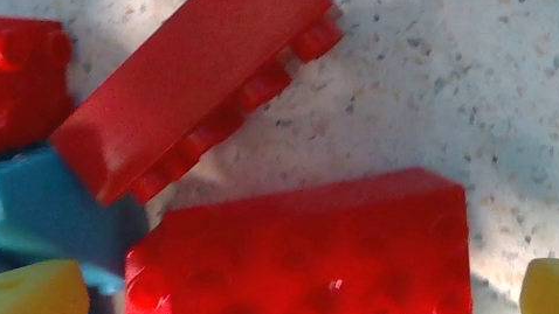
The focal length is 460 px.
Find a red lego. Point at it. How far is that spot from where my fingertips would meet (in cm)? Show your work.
Where the fingertips would meet: at (302, 281), depth ≈ 9.3 cm
Red lego: at (208, 67), depth ≈ 8.8 cm
Ahead = object depth - fingertip depth = 8.8 - 9.3 = -0.5 cm
Right of the fingertips ≈ -1.8 cm
Down from the fingertips ≈ -4.3 cm
Straight-line distance = √(ahead² + right² + down²) = √((-0.5)² + (-1.8)² + (-4.3)²) = 4.7 cm
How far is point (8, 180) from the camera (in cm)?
8.4
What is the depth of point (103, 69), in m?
0.12
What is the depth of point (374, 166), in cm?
11.7
